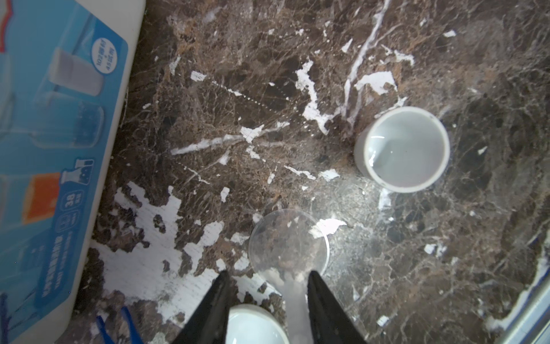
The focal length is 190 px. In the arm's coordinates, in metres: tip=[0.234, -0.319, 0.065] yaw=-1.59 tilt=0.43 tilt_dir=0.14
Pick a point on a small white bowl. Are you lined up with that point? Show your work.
Small white bowl: at (253, 326)
Spot straight below the gripper: (271, 237)
Error right in the image ≈ -0.012 m
Error up in the image ≈ -0.055 m
Image right, in the arm's axes = (cos(yaw), sin(yaw)) = (cos(-1.59), sin(-1.59)) = (-0.019, -1.000)
Image up, in the arm's axes = (-sin(yaw), cos(yaw)) = (1.000, -0.019)
Move = error right × image right + error up × image up = -0.012 × (-0.019, -1.000) + (-0.055) × (1.000, -0.019) = (-0.055, 0.013) m
New position = tip + move = (0.234, -0.319) + (-0.055, 0.013) = (0.179, -0.306) m
Distance to move = √((-0.055)² + 0.013²) = 0.057 m
Lined up (within 0.02 m)? 0.057 ≥ 0.02, so no
